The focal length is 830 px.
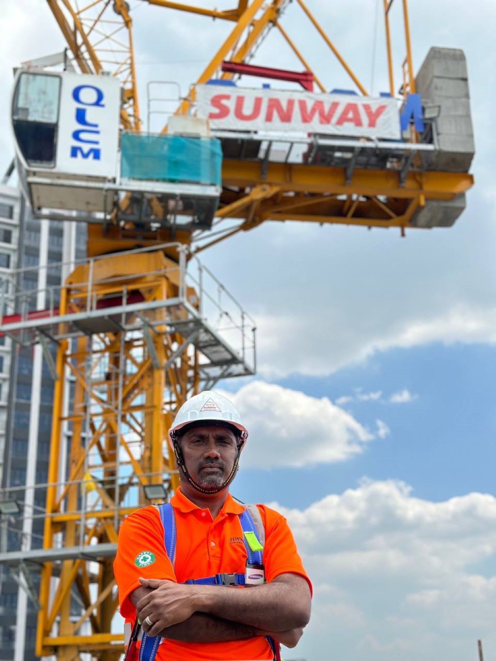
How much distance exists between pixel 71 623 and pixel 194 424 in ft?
64.3

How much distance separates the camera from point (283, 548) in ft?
13.1

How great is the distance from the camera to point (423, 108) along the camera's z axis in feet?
82.6

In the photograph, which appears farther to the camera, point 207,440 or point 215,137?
point 215,137

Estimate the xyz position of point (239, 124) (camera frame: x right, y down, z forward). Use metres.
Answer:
(-0.23, -5.92, 23.84)

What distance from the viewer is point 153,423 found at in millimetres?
22484

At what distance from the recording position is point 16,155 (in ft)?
73.9

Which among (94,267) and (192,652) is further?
(94,267)

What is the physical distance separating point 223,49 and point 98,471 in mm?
14216

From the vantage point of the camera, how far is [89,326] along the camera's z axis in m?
24.0

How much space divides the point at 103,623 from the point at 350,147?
1521 centimetres

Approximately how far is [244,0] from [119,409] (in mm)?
16138

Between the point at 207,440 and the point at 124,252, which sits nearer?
the point at 207,440

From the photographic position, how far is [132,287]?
78.7 feet

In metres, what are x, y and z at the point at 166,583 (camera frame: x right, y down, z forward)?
(-0.36, 1.11, 3.65)

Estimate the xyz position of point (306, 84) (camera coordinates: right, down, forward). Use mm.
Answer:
(1830, -7647, 25828)

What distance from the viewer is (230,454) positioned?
414cm

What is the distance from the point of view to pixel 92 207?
2316 centimetres

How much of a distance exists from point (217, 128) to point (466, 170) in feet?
25.2

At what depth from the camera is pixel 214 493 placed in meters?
4.07

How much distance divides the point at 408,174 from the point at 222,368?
332 inches
